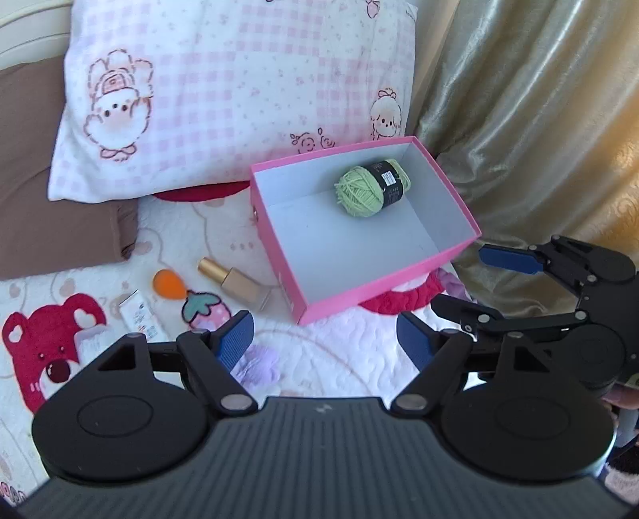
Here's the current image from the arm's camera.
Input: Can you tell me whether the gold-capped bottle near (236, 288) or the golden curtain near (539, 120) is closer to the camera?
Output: Of the gold-capped bottle near (236, 288) and the golden curtain near (539, 120), the shallower in depth is the gold-capped bottle.
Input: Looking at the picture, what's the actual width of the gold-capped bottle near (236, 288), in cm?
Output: The gold-capped bottle near (236, 288) is approximately 3.6 centimeters in width.
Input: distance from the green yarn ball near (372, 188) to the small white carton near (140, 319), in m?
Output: A string stretched from the green yarn ball near (372, 188) to the small white carton near (140, 319) would measure 0.387 meters.
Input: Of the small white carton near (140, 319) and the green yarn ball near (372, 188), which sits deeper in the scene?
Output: Comparing the green yarn ball near (372, 188) and the small white carton near (140, 319), the more distant object is the green yarn ball.
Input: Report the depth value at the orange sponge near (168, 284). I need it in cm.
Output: The orange sponge near (168, 284) appears at a camera distance of 36.3 centimeters.
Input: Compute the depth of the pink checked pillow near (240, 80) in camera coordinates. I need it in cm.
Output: Looking through the camera, the pink checked pillow near (240, 80) is about 37.3 centimeters away.
